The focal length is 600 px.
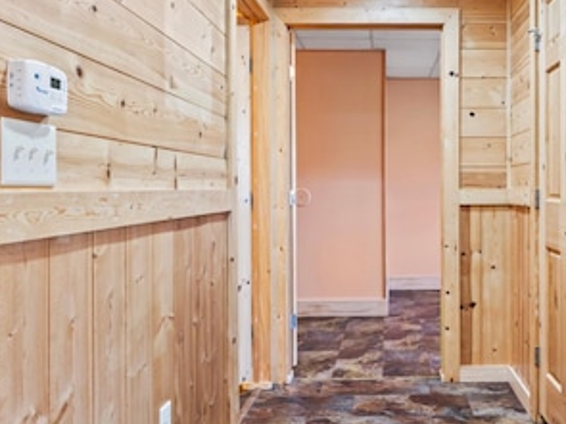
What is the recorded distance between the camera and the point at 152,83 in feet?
5.56

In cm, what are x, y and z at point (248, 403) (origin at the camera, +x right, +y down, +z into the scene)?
(-15, 96, 316)

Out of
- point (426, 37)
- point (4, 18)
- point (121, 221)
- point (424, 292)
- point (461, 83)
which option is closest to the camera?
point (4, 18)

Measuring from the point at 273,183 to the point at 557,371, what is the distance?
1.72 m

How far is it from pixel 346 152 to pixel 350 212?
509mm

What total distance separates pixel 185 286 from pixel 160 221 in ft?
1.07

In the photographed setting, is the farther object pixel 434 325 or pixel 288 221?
pixel 434 325

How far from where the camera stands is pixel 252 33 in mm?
3250

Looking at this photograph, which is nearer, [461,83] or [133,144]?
[133,144]

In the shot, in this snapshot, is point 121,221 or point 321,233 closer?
point 121,221

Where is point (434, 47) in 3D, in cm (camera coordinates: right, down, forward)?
(127, -139, 479)

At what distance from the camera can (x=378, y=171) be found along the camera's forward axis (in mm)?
4969

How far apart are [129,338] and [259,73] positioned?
6.47 ft

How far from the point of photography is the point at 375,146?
4.97 m

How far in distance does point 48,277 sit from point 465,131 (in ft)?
8.08

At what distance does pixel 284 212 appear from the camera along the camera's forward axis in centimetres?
335

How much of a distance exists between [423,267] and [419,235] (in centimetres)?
35

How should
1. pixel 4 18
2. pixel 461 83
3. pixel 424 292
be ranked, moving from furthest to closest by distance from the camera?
pixel 424 292
pixel 461 83
pixel 4 18

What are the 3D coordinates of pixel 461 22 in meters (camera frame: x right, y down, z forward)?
(0.99, -1.06, 3.13)

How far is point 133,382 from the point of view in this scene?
1642 millimetres

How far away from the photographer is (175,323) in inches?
76.1

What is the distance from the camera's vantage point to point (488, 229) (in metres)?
3.18

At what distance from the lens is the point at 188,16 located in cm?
198
